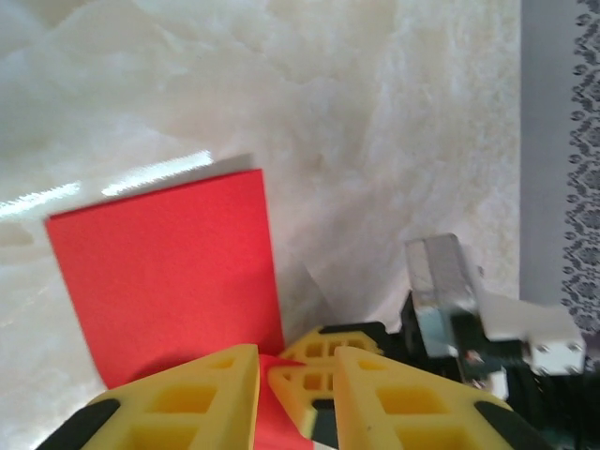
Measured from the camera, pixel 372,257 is 28 cm away.
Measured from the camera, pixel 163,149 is 16 cm away.
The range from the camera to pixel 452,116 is 34 cm.
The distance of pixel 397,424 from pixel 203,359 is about 4 cm.
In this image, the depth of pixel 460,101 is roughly 35 cm.
